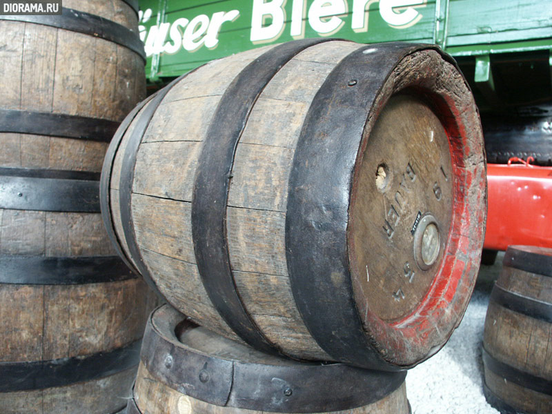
Taking its longest dimension, the metal bung plug measures about 6 centimetres.
The depth at the metal bung plug is 74 centimetres.
